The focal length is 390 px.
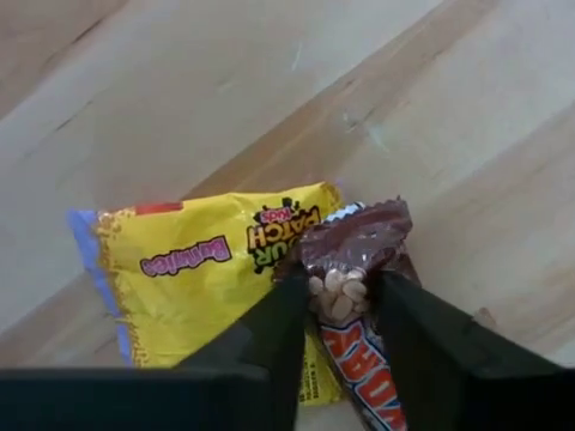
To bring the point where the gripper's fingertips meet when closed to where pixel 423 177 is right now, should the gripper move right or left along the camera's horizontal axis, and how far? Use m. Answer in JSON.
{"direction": "right", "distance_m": 0.026}

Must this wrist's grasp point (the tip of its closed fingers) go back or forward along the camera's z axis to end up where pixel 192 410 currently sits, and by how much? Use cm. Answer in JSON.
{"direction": "back", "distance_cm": 7.2}

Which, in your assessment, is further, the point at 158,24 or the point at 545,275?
the point at 545,275

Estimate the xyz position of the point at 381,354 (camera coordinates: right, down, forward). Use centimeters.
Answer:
(2.6, 3.9, 10.6)

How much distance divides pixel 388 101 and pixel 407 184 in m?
0.03

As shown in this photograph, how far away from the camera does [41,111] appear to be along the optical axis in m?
0.10

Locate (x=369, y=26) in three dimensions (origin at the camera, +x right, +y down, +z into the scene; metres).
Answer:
(0.022, -0.050, 0.102)

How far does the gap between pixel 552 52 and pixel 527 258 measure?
0.07 meters

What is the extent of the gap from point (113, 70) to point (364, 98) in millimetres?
67

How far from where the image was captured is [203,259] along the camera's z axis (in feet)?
0.36

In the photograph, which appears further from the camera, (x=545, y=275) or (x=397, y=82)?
(x=545, y=275)

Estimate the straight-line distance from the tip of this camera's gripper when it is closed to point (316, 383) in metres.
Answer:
0.03

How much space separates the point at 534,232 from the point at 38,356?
16.8 cm

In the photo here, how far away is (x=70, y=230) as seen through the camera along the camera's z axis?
0.378ft

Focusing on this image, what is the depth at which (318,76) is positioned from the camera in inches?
4.16

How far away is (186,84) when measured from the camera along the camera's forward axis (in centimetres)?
10.4

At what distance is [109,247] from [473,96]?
0.11 metres

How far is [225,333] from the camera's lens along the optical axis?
0.07 metres

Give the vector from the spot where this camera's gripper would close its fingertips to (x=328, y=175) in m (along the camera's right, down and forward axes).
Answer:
(-0.004, -0.032, 0.006)

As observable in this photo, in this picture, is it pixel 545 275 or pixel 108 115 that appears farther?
pixel 545 275

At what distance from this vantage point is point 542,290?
132 millimetres

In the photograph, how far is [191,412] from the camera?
0.119ft

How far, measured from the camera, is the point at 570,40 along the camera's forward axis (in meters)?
0.11

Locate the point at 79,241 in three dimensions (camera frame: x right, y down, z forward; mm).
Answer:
(-57, 7, 110)

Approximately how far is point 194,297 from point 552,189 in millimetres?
117
